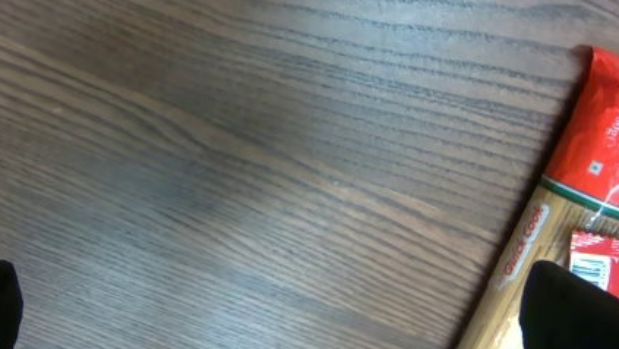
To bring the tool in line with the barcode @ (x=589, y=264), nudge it right.
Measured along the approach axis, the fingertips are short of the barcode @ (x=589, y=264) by 9cm.
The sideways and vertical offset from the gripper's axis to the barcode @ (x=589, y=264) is 15cm right and 8cm down.
